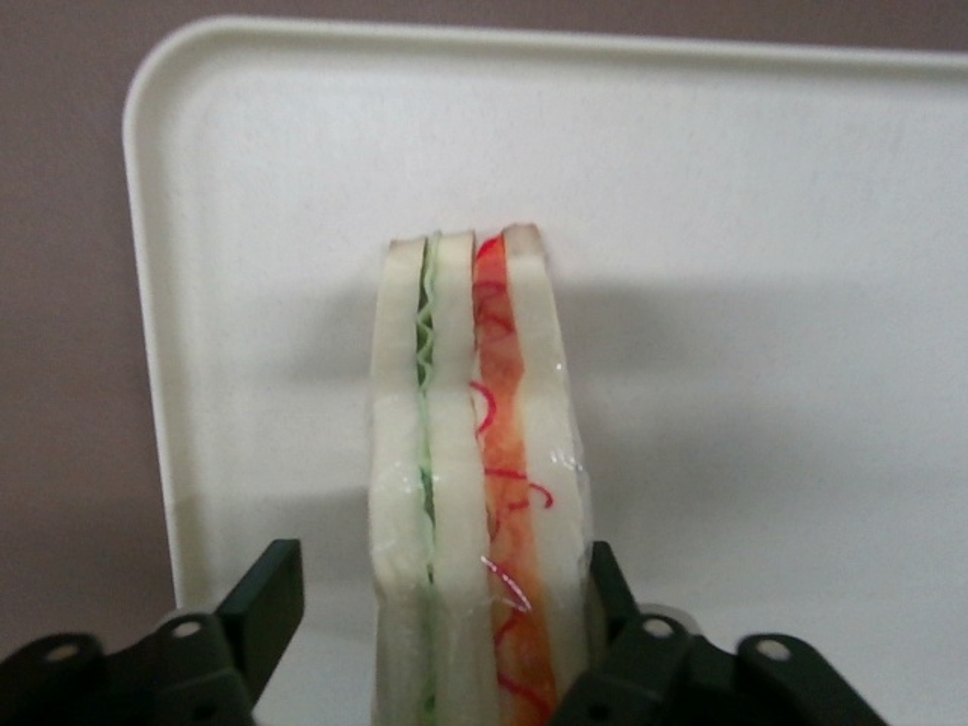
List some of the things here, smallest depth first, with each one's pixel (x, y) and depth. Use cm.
- wrapped sandwich: [478, 495]; 13.4 cm
- white tray: [760, 254]; 19.3 cm

